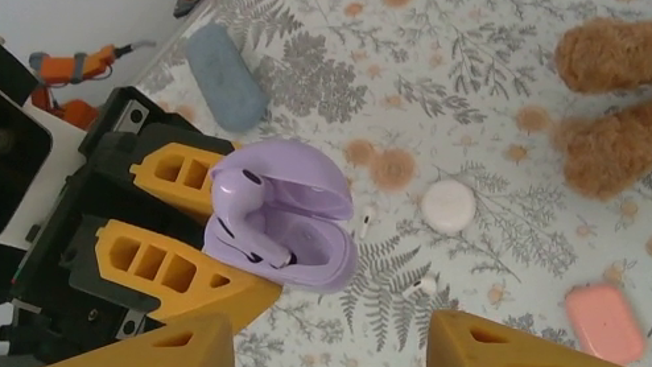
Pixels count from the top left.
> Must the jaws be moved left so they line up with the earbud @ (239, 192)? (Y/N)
Y.
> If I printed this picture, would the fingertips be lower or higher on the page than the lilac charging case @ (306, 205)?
Lower.
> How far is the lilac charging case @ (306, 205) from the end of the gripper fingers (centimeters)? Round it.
6
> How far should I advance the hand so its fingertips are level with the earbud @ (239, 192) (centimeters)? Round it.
6
